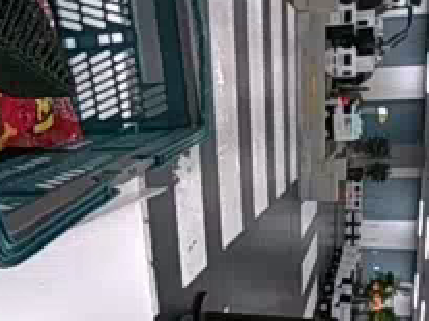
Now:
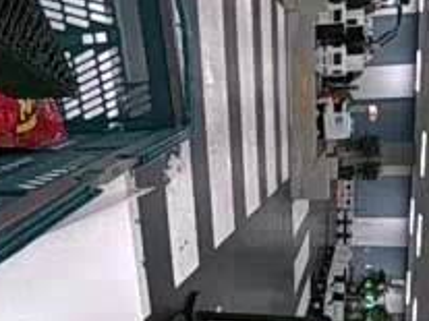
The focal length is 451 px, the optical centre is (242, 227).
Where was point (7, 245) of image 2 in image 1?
[28, 245]
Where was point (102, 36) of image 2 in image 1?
[119, 36]
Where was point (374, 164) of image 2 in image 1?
[382, 166]
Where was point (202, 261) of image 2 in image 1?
[210, 262]
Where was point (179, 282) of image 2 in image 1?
[187, 282]
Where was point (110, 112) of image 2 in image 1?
[125, 113]
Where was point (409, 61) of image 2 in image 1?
[419, 62]
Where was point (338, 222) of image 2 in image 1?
[347, 224]
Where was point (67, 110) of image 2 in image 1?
[82, 110]
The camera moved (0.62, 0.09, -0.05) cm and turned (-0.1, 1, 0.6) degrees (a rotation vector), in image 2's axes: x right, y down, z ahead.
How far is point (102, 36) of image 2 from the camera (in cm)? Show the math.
Same point in image 1: (119, 36)
Lens distortion: small
Corrected for the turn = (119, 36) rotated by (0.1, -1, -0.6) degrees = (108, 35)
Shift in x = 108 - 102 = 6 px, too small to triangulate
Estimated depth ≈ 44.7 cm
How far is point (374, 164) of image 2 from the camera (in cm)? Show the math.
Same point in image 1: (382, 166)
Lens distortion: small
Corrected for the turn = (382, 166) rotated by (0.1, -1, -0.6) degrees = (373, 164)
Shift in x = 373 - 374 = -1 px, too small to triangulate
Estimated depth ≈ 1380.5 cm
